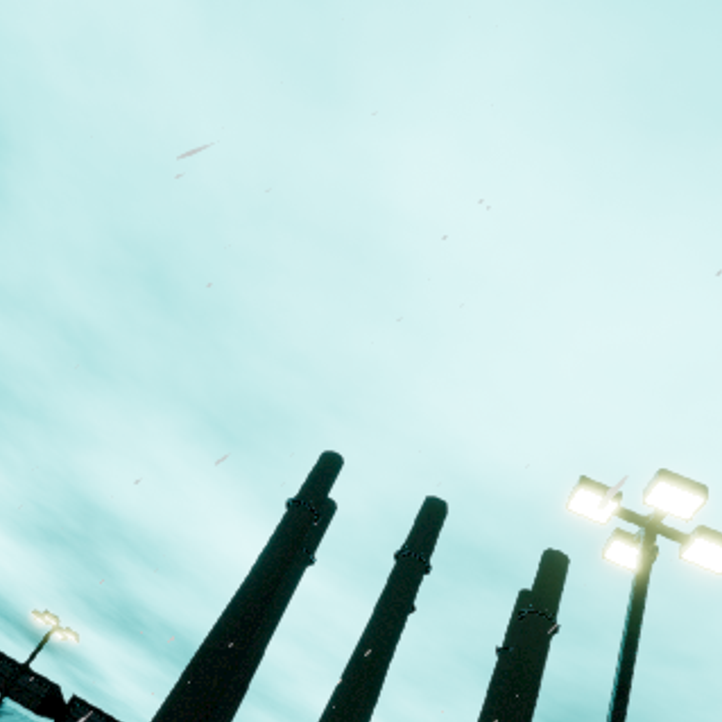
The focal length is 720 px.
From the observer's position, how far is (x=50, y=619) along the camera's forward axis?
106 ft

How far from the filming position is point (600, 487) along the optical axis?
11255 mm

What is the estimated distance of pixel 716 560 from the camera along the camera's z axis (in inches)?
437

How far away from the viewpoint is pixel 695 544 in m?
11.0

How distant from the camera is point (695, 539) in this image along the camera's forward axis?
36.0ft

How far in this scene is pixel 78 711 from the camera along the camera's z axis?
48017mm
